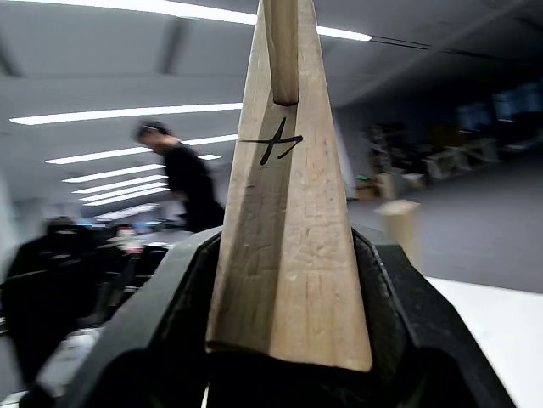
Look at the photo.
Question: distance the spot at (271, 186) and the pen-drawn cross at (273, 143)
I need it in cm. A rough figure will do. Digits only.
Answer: 2

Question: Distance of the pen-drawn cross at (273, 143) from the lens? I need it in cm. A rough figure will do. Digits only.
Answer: 10

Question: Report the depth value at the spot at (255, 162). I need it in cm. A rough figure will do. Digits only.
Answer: 9

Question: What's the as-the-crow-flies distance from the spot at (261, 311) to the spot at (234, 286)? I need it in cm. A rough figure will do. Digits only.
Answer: 1

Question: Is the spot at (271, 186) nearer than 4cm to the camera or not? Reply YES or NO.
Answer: NO

